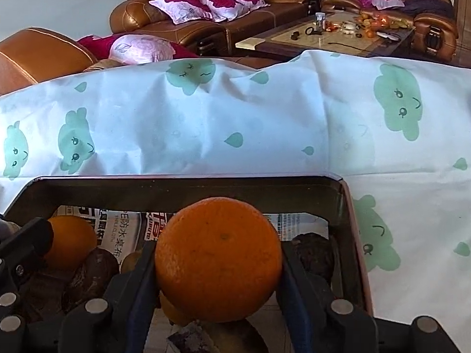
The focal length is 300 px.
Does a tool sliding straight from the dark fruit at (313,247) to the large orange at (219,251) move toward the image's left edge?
Yes

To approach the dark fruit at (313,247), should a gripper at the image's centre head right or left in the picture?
Right

